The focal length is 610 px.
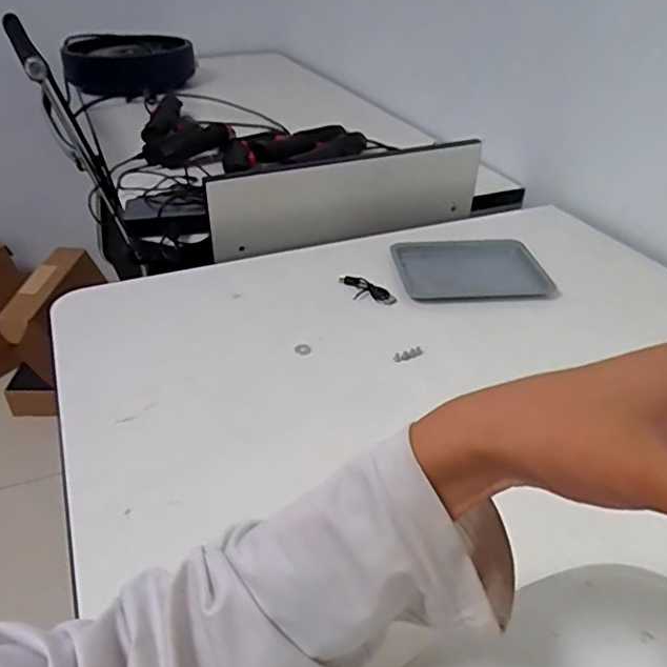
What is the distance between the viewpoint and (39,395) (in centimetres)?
151.9

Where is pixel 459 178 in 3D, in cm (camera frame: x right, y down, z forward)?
(17.7, -21.8, 86.1)

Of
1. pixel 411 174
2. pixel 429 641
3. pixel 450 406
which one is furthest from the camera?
pixel 411 174

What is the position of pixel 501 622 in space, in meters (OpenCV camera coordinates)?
(0.074, 0.127, 0.266)

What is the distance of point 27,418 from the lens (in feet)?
4.876

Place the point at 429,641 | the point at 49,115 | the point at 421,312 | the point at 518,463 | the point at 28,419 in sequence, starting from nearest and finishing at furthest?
the point at 518,463, the point at 429,641, the point at 421,312, the point at 49,115, the point at 28,419

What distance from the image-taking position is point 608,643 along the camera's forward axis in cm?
31.1

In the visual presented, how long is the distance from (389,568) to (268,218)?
610mm

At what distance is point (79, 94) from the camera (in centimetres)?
138.0

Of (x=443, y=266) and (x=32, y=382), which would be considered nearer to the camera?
(x=443, y=266)

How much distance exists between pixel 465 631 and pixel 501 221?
0.623 m

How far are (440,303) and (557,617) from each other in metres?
0.398

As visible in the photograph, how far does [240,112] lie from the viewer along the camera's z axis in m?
1.249

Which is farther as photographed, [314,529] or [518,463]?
[314,529]

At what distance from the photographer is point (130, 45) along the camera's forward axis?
146.1cm

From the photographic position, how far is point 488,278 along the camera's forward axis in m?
0.719

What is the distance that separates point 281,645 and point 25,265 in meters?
1.670

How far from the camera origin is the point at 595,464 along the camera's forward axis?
0.201m

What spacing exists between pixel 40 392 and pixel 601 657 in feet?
4.909

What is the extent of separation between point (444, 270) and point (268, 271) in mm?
209

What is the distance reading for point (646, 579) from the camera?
1.132 feet

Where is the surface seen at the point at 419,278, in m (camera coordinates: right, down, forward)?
(0.099, -0.064, 0.707)
